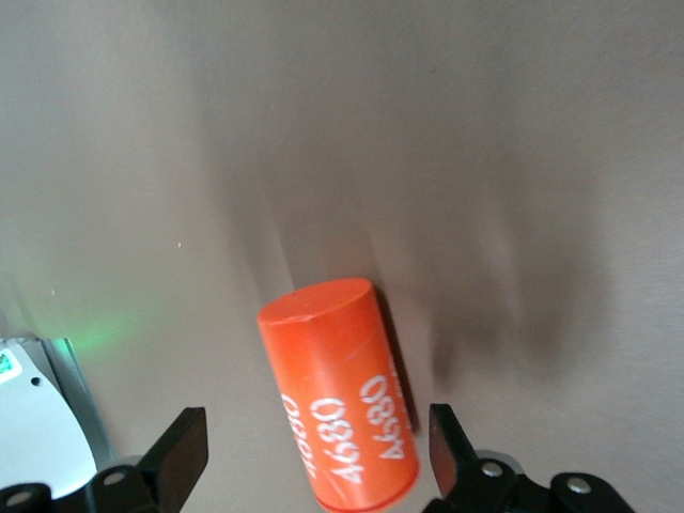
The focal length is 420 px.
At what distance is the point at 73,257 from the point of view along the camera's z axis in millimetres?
298

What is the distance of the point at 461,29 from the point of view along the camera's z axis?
123 mm

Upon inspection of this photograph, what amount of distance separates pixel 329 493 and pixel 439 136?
0.423 feet

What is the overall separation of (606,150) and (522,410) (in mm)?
94

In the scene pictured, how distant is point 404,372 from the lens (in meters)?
0.173

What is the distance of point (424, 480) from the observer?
18.5 cm

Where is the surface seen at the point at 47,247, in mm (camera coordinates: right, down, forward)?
(-228, -11, 315)

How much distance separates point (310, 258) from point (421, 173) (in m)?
0.063

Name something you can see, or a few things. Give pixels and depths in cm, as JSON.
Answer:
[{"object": "orange cylinder", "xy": [339, 410], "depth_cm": 13.6}]

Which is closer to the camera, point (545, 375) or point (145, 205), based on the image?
point (545, 375)

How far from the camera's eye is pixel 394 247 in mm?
158

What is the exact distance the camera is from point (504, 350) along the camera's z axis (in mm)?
147

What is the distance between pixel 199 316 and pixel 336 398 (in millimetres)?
131

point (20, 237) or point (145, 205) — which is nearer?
point (145, 205)

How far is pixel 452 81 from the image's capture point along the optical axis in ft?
0.423

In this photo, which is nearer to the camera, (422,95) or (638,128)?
(638,128)

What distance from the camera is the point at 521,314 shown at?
0.460 ft

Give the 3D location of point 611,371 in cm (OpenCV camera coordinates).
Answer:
(8.5, 3.5, 13.0)
